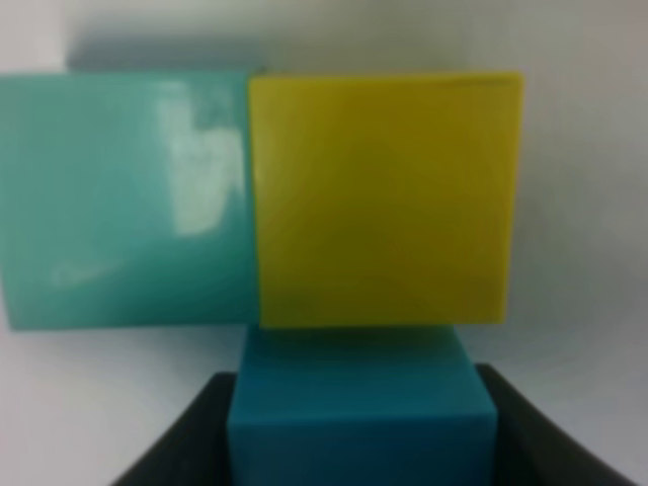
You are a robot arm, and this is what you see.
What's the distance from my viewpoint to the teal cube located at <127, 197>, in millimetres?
approx. 102 millimetres
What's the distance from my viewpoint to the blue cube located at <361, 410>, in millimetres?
approx. 108 millimetres
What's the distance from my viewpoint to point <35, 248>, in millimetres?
approx. 104 millimetres
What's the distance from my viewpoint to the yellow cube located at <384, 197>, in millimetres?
approx. 103 millimetres
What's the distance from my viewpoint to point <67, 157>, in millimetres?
approx. 100 millimetres
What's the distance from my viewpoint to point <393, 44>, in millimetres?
approx. 132 millimetres
